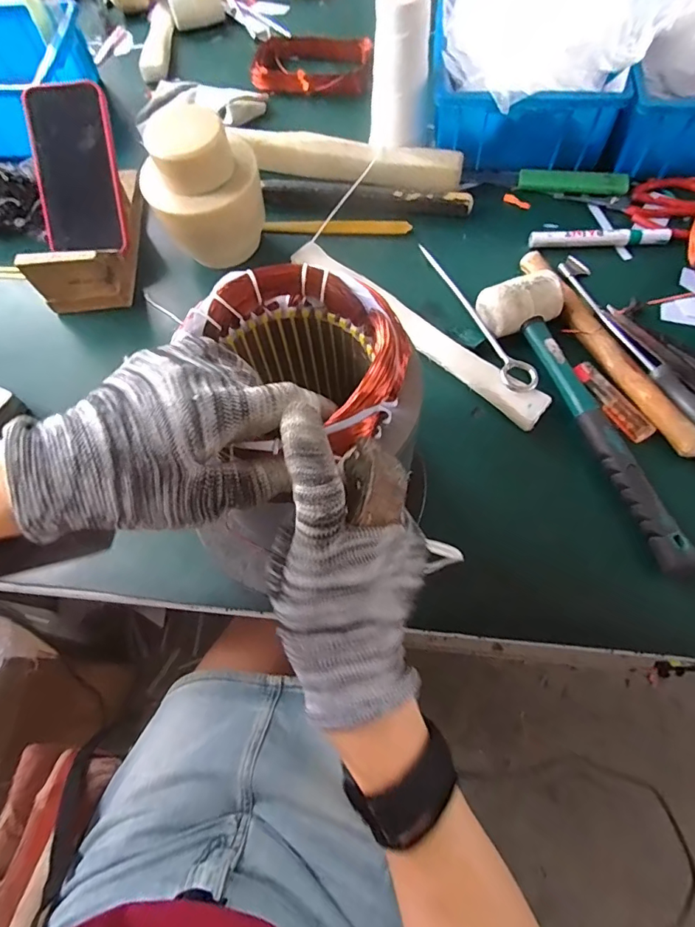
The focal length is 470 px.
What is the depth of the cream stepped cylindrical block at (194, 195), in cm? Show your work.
Edges: (201, 106), (201, 265)
Actual span ≈ 15.6 cm
Span in the image = 265 - 106 = 159 px
Distance from the camera = focal length × actual span / span in the image = 470 × 15.6 / 159 = 46.1 cm
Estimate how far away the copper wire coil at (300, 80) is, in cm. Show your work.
Edges: (250, 65), (371, 68)
Actual span ≈ 16.9 cm
Span in the image = √((371 - 250)² + (68 - 65)²) = 121 px
Distance from the camera = focal length × actual span / span in the image = 470 × 16.9 / 121 = 65.6 cm
